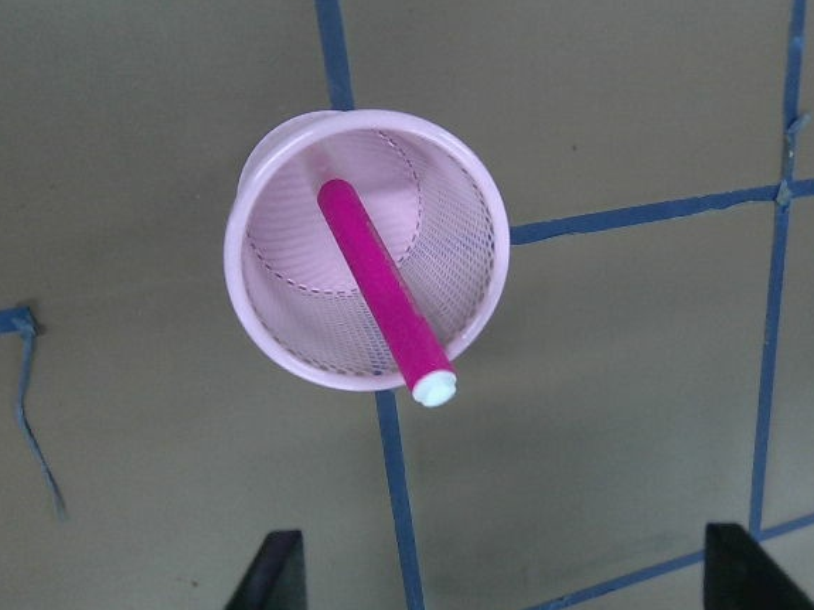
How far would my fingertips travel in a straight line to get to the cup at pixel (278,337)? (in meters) 0.097
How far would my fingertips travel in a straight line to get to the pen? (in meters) 0.095
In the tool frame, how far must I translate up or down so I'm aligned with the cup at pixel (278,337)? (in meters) 0.041 up
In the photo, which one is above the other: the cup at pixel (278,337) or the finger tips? the cup at pixel (278,337)
